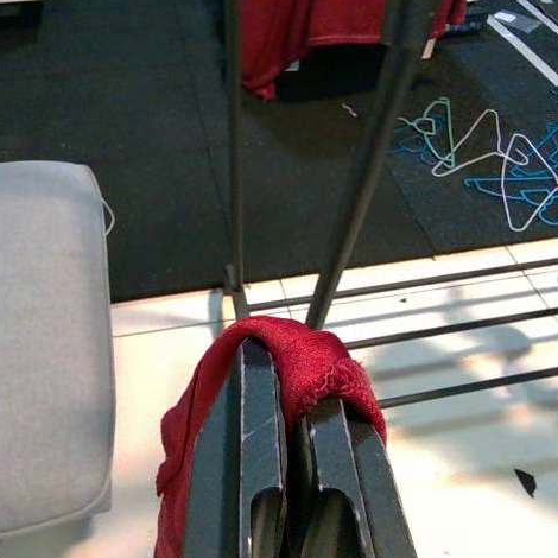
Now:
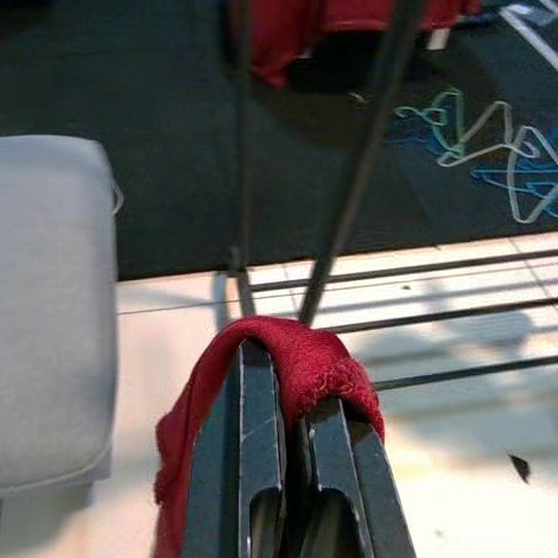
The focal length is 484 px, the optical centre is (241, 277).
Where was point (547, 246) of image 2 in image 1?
[543, 255]
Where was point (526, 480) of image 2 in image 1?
[532, 494]
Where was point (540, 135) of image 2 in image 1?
[532, 142]
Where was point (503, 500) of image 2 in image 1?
[511, 516]
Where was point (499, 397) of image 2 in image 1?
[502, 410]
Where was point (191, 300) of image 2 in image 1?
[188, 321]
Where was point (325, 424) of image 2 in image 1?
on the gripper
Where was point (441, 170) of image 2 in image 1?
[434, 180]
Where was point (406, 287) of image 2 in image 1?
[405, 301]
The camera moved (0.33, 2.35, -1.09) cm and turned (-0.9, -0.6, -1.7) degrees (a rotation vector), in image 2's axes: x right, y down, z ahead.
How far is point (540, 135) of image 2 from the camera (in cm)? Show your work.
Match in image 1: (532, 142)
Lens distortion: small
Without the rotation = (532, 142) rotated by (0.9, 0.6, 1.7) degrees = (544, 142)
Parallax in y = 142 − 135 = 7 px, too small to triangulate
Estimated depth ≈ 139.5 cm
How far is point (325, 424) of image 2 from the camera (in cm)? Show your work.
Match in image 1: it moves with the camera, so can't triangulate
Estimated depth ≈ 7.5 cm
